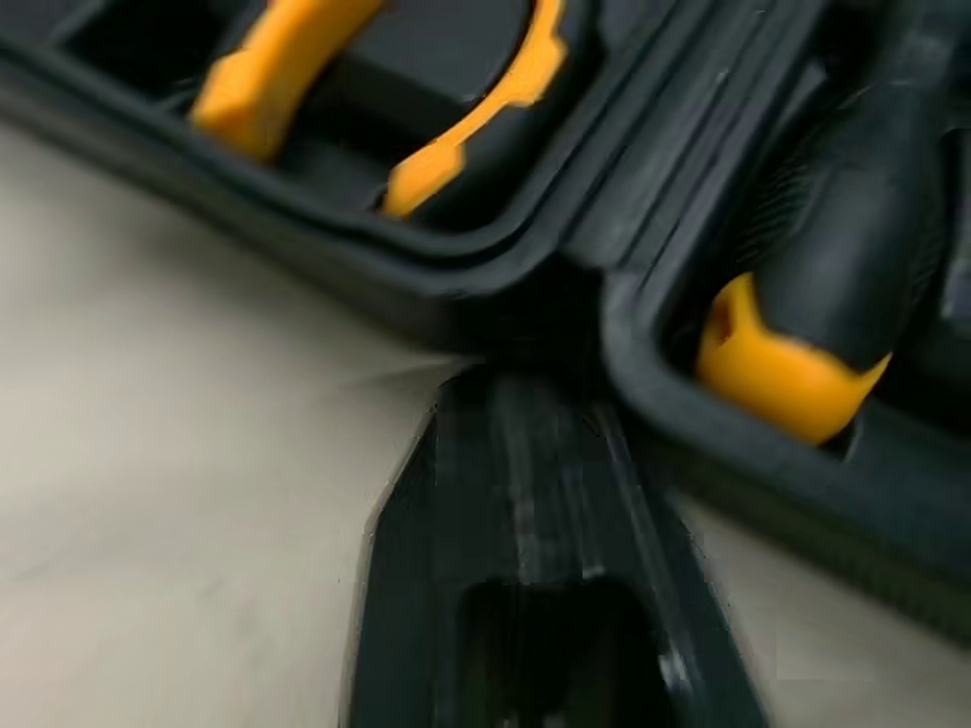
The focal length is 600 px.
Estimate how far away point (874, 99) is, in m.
0.09
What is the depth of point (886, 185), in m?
0.08
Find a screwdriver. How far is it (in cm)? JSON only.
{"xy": [841, 235], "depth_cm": 7.3}
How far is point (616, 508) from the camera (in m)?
0.06
